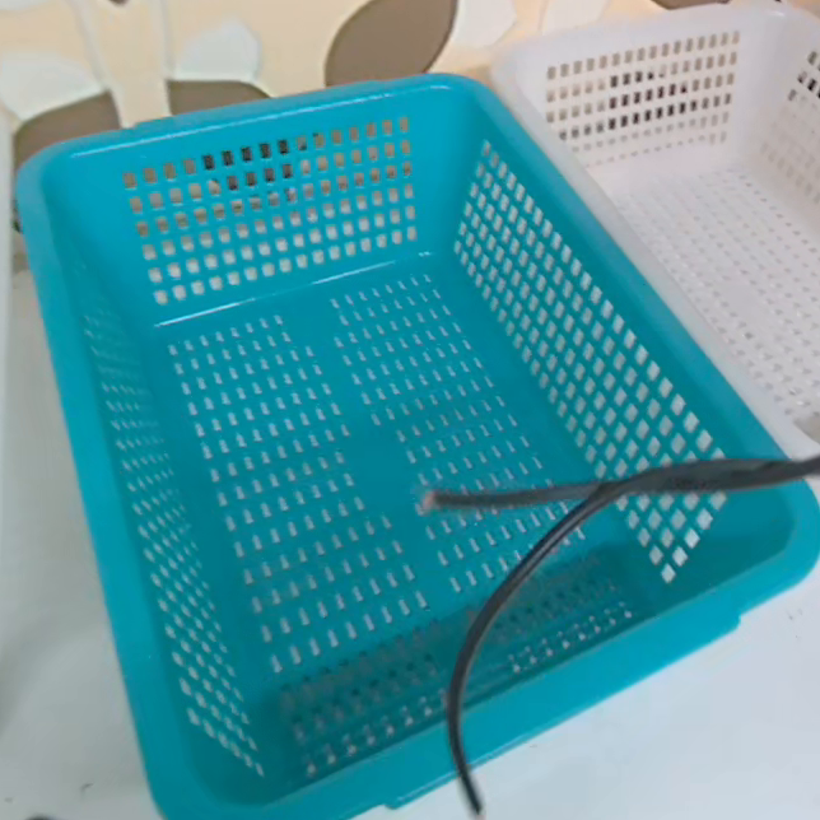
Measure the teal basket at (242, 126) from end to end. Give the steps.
Physical span ≈ 26.3 cm
Edges: (86, 519), (715, 364)
Span in pixels = √((715 − 86)² + (519 − 364)²) = 648 px
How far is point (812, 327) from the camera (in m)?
0.56
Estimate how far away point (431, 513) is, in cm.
44.2
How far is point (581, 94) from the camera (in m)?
0.58
